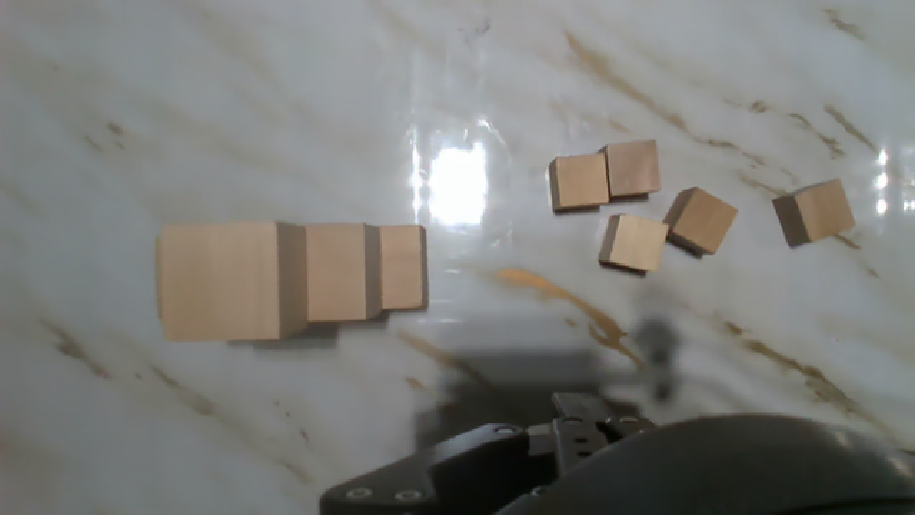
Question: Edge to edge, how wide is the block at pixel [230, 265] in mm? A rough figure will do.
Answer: The physical width of the block at pixel [230, 265] comes out to 64 mm.

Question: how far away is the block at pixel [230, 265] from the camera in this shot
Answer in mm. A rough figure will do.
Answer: The depth at the block at pixel [230, 265] is 269 mm.

